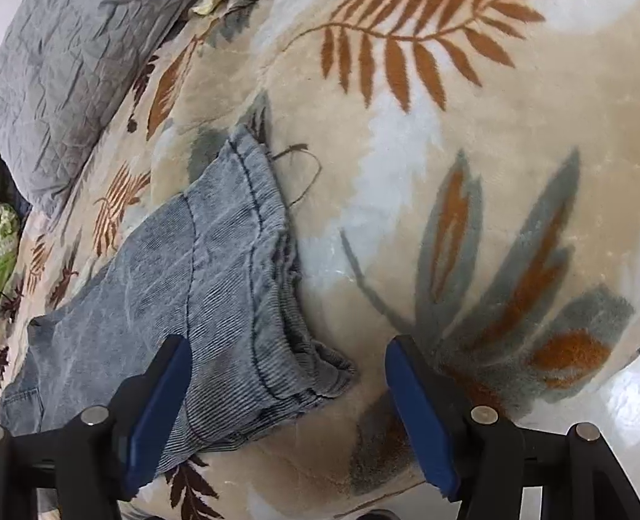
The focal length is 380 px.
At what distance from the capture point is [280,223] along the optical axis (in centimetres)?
17.7

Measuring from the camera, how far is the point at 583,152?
4.70 inches

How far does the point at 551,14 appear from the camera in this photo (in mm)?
128

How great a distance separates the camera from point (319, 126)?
207 millimetres

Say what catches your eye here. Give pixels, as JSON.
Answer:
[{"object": "hem", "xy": [279, 299]}]

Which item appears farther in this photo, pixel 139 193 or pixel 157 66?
pixel 157 66

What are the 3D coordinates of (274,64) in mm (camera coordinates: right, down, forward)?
(-33, -150, 262)

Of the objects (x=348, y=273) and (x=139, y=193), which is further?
(x=139, y=193)

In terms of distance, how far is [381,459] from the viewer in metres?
0.151

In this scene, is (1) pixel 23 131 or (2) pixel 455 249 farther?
(1) pixel 23 131

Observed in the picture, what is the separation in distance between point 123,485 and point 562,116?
188 millimetres

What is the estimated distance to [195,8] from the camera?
43.5cm

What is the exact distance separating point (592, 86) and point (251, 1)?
0.340 metres

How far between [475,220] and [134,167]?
0.377 meters

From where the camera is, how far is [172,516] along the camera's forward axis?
0.709 ft

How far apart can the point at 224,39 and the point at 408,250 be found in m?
0.283

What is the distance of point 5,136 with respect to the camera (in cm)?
52.2

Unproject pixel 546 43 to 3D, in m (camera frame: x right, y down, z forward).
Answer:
(0.108, -0.097, 0.130)
